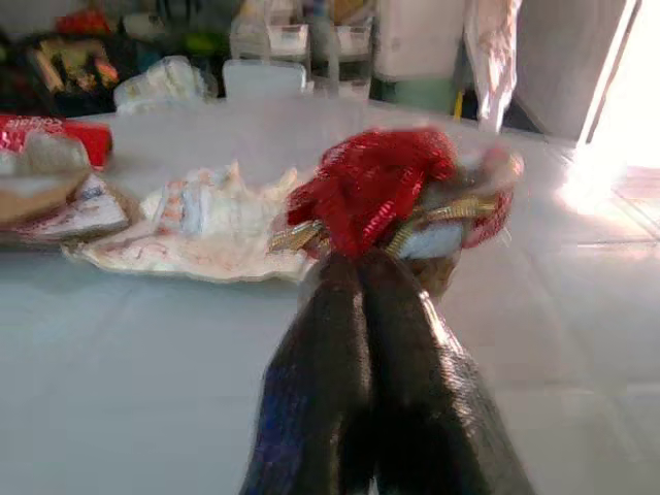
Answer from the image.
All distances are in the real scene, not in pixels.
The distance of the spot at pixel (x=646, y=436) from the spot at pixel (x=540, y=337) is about 54mm.
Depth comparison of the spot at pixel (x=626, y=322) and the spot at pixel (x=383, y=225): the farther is the spot at pixel (x=626, y=322).
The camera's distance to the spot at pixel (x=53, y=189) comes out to 297mm.
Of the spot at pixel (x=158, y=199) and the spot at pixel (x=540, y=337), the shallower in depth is the spot at pixel (x=540, y=337).
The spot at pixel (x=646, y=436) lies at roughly 151mm from the camera.
